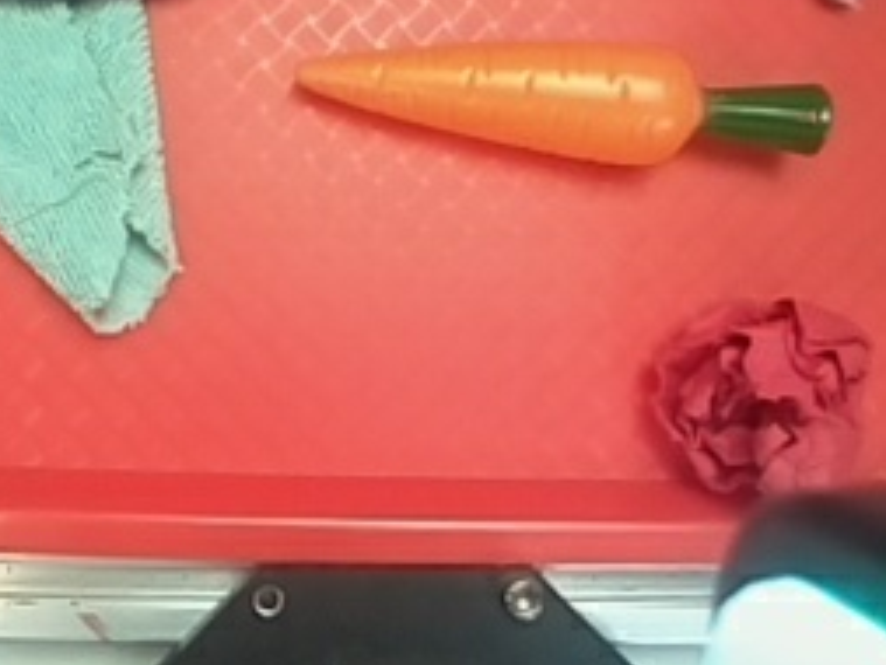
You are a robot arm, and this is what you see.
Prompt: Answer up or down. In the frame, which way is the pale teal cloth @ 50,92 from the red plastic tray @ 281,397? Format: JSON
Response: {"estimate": "up"}

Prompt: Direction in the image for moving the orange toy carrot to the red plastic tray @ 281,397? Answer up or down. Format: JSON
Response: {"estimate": "down"}

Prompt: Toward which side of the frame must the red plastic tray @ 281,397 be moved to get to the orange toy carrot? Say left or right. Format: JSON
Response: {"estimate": "right"}

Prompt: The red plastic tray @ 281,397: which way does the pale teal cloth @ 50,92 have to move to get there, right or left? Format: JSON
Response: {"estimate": "right"}

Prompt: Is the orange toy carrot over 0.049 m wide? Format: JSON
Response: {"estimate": false}

